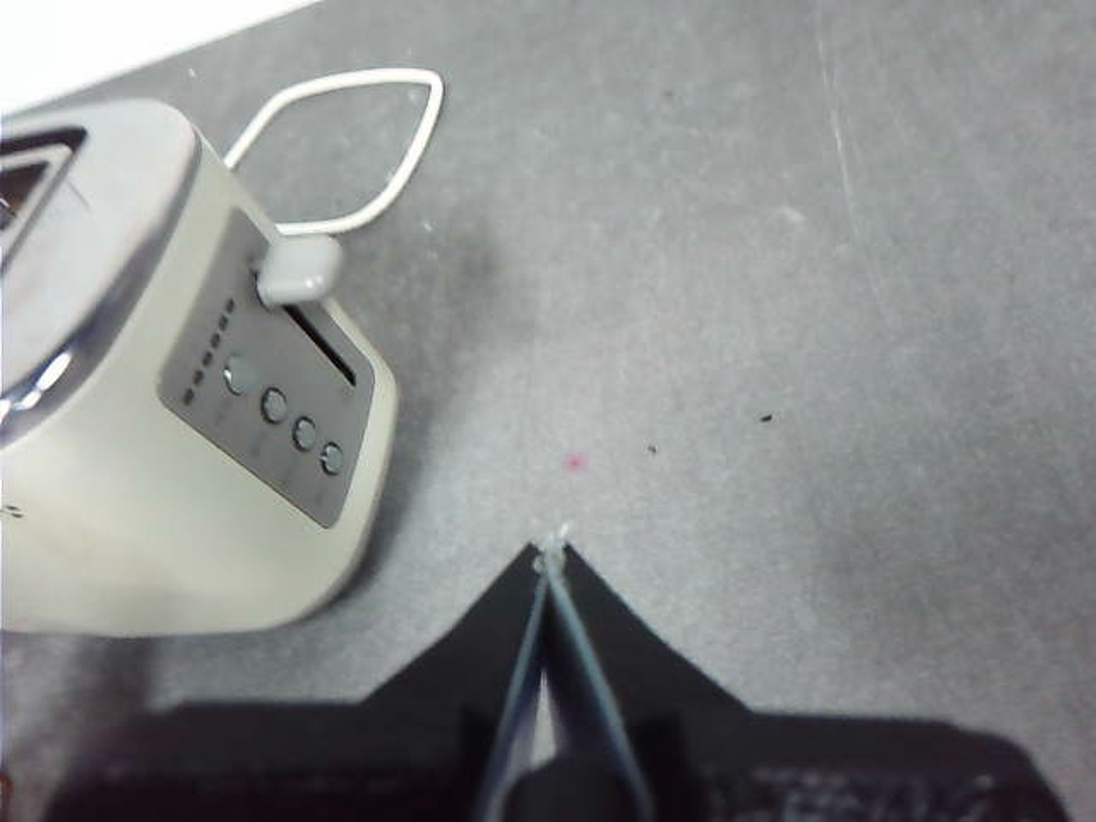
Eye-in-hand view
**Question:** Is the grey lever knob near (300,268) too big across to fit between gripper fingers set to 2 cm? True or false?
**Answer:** True.

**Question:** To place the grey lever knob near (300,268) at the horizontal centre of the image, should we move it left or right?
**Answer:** right

